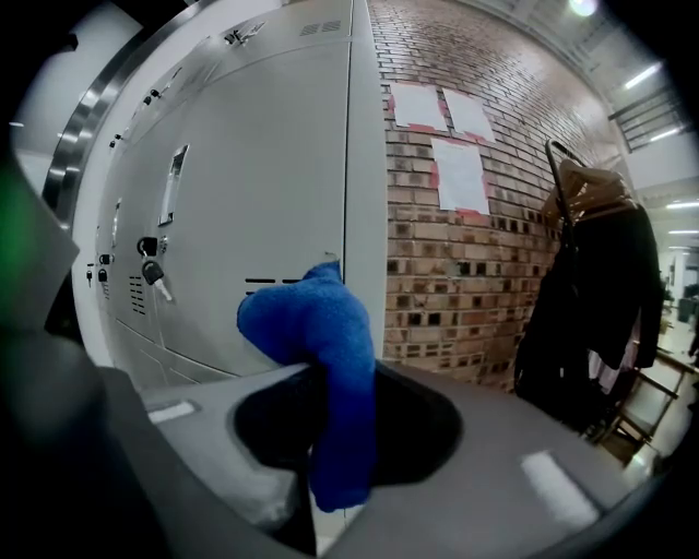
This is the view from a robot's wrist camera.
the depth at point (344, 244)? It's roughly 12.1 centimeters from the lens.
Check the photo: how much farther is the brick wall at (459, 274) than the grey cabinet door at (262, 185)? The gap is 39.4 centimeters.
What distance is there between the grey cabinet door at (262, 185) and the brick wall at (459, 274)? About 60.7 centimeters.
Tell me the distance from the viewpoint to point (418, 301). Looks like 53.3 centimeters.
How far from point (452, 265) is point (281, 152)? I'd say 57.8 centimeters.
